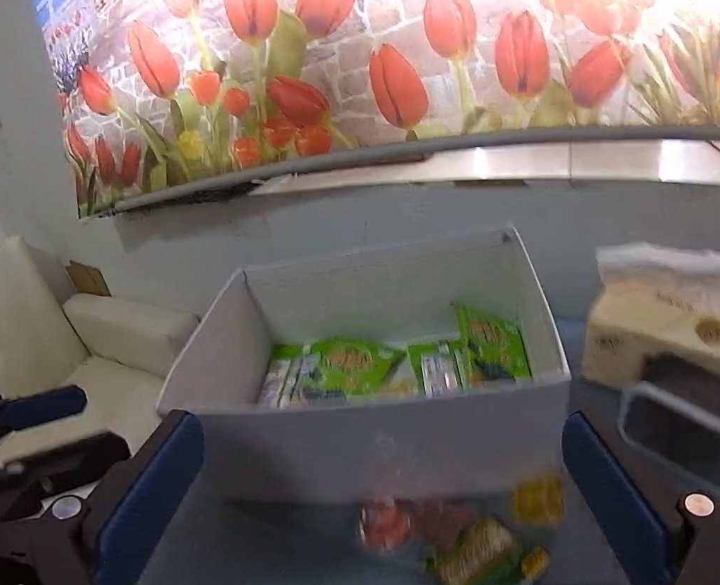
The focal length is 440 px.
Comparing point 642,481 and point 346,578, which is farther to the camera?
point 346,578

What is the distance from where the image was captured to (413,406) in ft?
0.806

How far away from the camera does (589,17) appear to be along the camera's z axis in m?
0.328

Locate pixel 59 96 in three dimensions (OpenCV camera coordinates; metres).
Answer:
(-0.639, -0.408, 0.685)

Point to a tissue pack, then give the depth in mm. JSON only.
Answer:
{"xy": [661, 327], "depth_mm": 280}

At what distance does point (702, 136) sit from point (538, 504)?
41.9 cm

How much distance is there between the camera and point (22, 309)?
0.985 m

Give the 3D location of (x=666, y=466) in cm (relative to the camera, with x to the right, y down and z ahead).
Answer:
(23.3, 13.5, 25.3)

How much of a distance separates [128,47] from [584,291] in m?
0.751

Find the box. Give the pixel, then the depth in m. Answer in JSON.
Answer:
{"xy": [387, 449], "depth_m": 0.271}

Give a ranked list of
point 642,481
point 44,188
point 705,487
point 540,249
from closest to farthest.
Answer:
1. point 642,481
2. point 705,487
3. point 540,249
4. point 44,188

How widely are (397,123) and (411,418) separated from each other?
355 millimetres

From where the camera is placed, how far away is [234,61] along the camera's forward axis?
0.496 meters

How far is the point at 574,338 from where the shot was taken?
0.411m

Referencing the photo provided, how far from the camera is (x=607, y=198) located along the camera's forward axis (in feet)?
1.399

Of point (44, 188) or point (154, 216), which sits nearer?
point (154, 216)

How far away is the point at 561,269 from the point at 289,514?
0.413 m

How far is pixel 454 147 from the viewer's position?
469mm

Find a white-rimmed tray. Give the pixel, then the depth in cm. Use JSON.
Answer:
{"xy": [698, 439], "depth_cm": 22.1}

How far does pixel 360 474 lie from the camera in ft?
0.955
